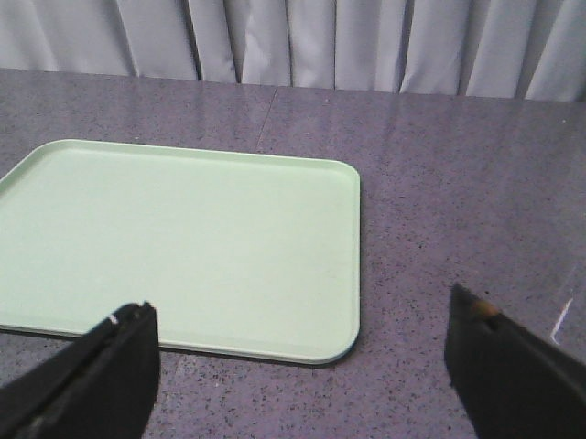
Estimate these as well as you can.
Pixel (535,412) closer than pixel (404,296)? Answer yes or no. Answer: Yes.
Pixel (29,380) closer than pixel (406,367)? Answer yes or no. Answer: Yes.
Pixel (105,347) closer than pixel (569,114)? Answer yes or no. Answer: Yes.
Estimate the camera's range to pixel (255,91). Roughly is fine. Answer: About 28 inches.
